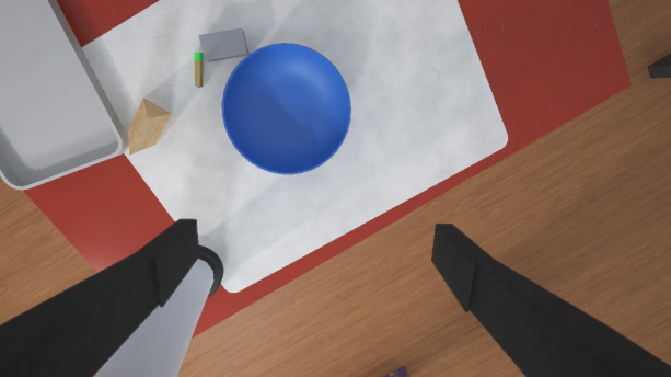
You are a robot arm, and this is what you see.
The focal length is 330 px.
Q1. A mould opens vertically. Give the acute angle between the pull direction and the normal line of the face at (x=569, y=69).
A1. 0 deg

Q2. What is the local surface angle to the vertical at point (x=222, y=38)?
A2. 90 deg

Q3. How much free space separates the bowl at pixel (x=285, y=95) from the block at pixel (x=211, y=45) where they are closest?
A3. 12 mm

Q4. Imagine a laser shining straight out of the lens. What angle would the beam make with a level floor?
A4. 72 deg

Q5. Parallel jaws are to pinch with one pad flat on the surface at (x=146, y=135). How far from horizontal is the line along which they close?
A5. 0 deg

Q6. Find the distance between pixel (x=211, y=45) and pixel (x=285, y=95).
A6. 113 mm

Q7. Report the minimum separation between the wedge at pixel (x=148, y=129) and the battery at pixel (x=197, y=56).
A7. 53 mm

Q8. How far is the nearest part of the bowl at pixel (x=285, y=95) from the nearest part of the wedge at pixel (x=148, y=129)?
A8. 78 mm

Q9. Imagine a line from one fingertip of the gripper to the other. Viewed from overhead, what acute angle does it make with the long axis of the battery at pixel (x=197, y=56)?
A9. 87 deg

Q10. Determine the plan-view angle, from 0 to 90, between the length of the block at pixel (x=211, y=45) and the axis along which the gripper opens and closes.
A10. 11 deg

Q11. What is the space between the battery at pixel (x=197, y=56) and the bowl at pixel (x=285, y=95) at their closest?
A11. 47 mm

